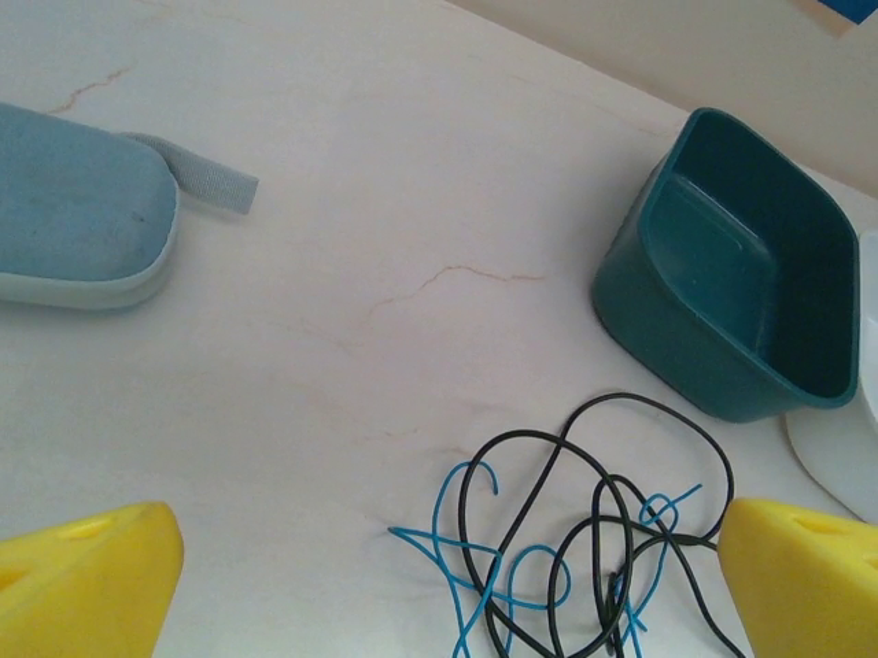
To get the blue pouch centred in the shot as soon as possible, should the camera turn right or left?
Left
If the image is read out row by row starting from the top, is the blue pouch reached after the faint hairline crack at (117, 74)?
Yes
